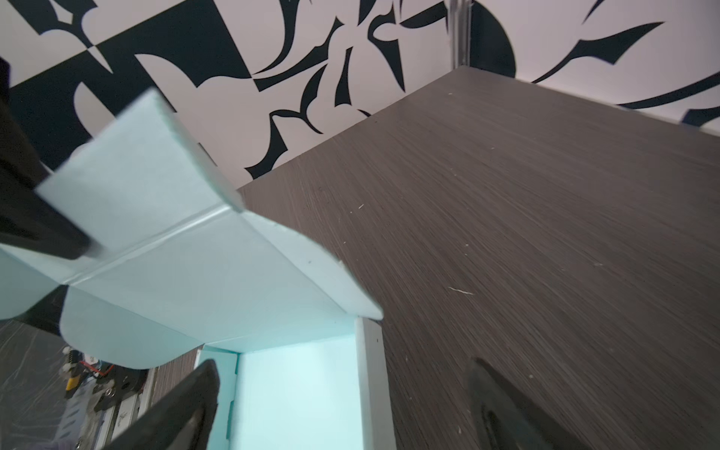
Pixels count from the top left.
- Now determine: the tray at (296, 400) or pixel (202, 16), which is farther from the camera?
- Of the two, the tray at (296, 400) and pixel (202, 16), the farther is pixel (202, 16).
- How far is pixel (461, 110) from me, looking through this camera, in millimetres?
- From where the picture was taken, pixel (461, 110) is about 469 mm away.
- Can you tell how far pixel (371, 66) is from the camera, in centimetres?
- The camera sees pixel (371, 66) at a depth of 58.2 cm.
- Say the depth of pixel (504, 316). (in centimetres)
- Pixel (504, 316) sits 23.3 cm from the camera.
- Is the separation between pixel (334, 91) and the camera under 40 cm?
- No.
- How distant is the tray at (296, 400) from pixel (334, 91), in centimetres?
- The straight-line distance between pixel (334, 91) and the tray at (296, 400) is 57.3 cm.
